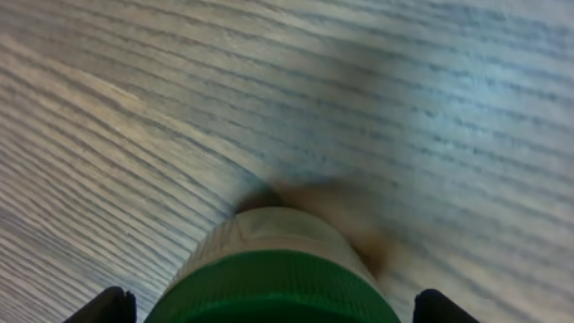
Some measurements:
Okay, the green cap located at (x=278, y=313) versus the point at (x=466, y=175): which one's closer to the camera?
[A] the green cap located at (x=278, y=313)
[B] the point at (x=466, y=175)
A
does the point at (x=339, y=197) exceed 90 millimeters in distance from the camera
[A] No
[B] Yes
B
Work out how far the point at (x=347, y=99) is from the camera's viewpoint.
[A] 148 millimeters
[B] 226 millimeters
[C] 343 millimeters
A
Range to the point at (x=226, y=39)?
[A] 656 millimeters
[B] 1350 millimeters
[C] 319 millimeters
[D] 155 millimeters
D
